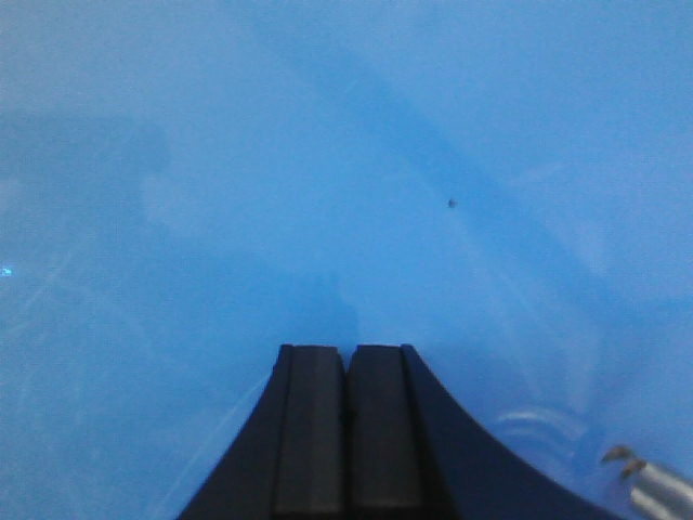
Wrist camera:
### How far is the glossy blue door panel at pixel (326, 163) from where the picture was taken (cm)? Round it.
The glossy blue door panel at pixel (326, 163) is at a depth of 13 centimeters.

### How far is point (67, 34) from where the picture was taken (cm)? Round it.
Point (67, 34) is at a depth of 13 centimeters.

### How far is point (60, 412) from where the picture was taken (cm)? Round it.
Point (60, 412) is at a depth of 12 centimeters.

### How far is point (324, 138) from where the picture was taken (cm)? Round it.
Point (324, 138) is at a depth of 13 centimeters.

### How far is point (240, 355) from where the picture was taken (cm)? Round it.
Point (240, 355) is at a depth of 12 centimeters.

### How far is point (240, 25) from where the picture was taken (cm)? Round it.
Point (240, 25) is at a depth of 13 centimeters.

